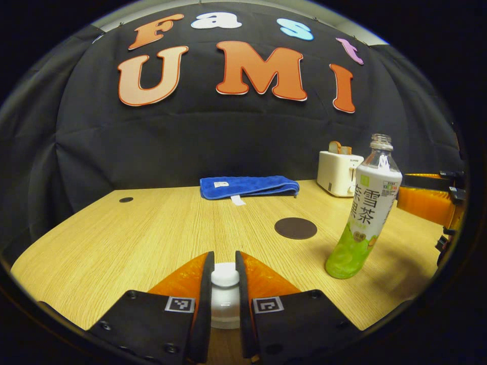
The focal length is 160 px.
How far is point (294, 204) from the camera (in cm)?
46.7
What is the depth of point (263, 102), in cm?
51.0
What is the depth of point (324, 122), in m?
0.50
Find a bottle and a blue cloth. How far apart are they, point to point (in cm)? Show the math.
Bottle: pixel (352, 245), depth ~ 14.7 cm
Blue cloth: pixel (219, 188), depth ~ 59.4 cm
Difference in the image plane ~ 19.7 cm
Depth difference = 59.4 - 14.7 = 44.7 cm
Total distance = sqrt(difference in the image plane**2 + depth difference**2) = sqrt(19.7**2 + 44.7**2) = 48.8 cm
